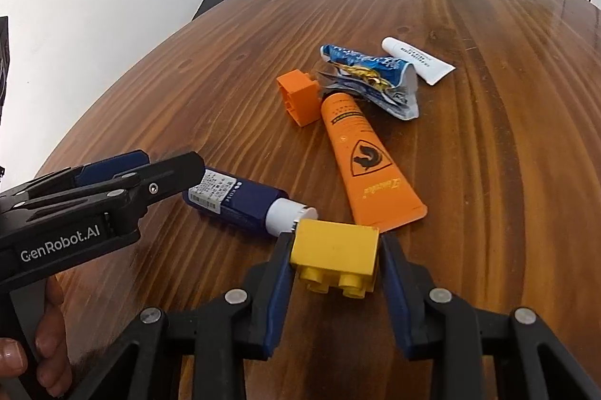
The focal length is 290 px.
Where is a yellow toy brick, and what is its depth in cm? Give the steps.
Pixel: (334, 253)
Endpoints: (291, 253), (376, 264)
Size in pixels = √((376 − 291)² + (264 − 253)²) = 86 px
Real size ≈ 3.2 cm
Depth = focal length × real size / size in pixels = 290 × 3.2 / 86 = 10.8 cm
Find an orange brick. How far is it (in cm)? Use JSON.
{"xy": [299, 96], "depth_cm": 20.0}
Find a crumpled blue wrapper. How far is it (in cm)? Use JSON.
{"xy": [371, 75], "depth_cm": 19.2}
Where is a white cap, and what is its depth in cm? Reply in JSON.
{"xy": [287, 216], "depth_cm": 14.0}
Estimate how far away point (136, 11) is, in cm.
119.4
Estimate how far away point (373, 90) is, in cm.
19.9
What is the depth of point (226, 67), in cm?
33.0
